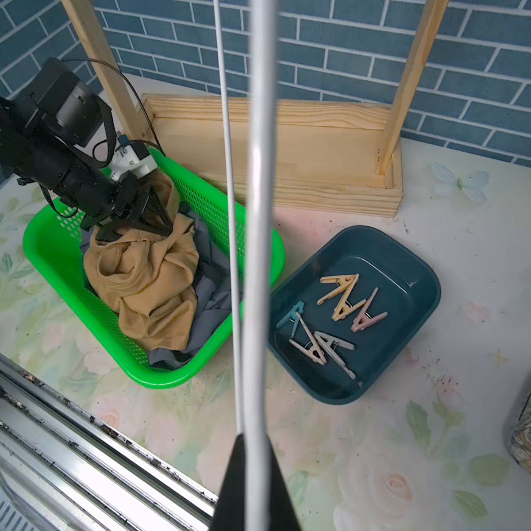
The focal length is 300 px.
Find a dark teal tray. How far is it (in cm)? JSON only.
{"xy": [361, 249], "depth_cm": 49.5}
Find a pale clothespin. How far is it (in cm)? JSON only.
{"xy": [363, 321], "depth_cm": 44.6}
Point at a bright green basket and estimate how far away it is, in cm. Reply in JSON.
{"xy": [51, 238], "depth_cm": 49.3}
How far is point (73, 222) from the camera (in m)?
0.521
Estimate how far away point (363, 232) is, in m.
0.466
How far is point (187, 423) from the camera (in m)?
0.413
